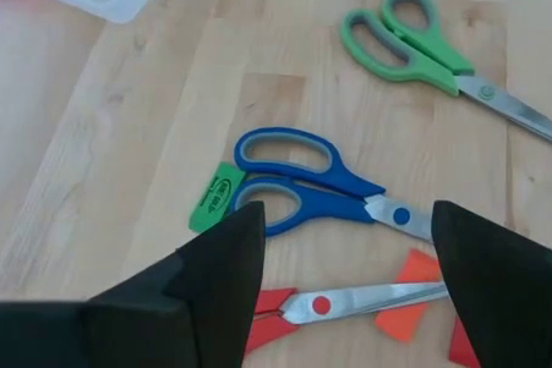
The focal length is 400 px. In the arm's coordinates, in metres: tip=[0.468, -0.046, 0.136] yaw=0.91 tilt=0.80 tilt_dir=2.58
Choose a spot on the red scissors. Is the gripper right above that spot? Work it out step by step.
Red scissors: at (337, 300)
Where the gripper would land: (358, 283)
Gap right in the picture ≈ -0.013 m
Gap up in the picture ≈ -0.010 m
Picture right, in the arm's axes = (cos(yaw), sin(yaw)) = (cos(0.91), sin(0.91)) = (0.614, 0.790)
Picture up, in the arm's axes = (-sin(yaw), cos(yaw)) = (-0.790, 0.614)
Move = gap right × picture right + gap up × picture up = -0.013 × (0.614, 0.790) + (-0.010) × (-0.790, 0.614) = (0.000, -0.016) m
Goal = tip + move = (0.468, -0.046) + (0.000, -0.016) = (0.468, -0.062) m
Distance to move = √(0.000² + (-0.016)²) = 0.016 m
Lined up (within 0.02 m)? 0.016 < 0.02, so yes
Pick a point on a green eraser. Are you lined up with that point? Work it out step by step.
Green eraser: at (216, 199)
Where the gripper would land: (358, 283)
Gap right in the picture ≈ -0.090 m
Gap up in the picture ≈ 0.053 m
Picture right, in the arm's axes = (cos(yaw), sin(yaw)) = (cos(0.91), sin(0.91)) = (0.614, 0.790)
Picture up, in the arm's axes = (-sin(yaw), cos(yaw)) = (-0.790, 0.614)
Move = gap right × picture right + gap up × picture up = -0.090 × (0.614, 0.790) + 0.053 × (-0.790, 0.614) = (-0.097, -0.039) m
Goal = tip + move = (0.468, -0.046) + (-0.097, -0.039) = (0.371, -0.085) m
Distance to move = √((-0.097)² + (-0.039)²) = 0.105 m
Lined up (within 0.02 m)? 0.105 ≥ 0.02, so no
